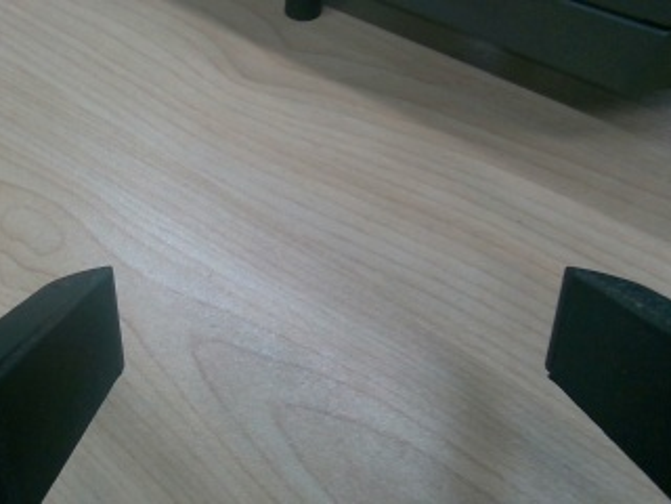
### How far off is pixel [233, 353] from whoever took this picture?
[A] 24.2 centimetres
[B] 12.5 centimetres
B

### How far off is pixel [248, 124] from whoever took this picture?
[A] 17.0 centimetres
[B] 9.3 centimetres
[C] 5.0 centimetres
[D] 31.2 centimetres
A

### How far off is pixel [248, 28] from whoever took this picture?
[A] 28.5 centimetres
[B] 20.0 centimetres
B

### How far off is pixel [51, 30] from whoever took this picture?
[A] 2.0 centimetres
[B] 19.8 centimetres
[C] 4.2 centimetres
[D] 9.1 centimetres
B

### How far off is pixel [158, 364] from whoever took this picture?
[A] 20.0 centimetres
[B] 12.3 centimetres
B

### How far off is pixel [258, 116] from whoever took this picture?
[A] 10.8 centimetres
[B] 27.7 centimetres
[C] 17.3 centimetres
C

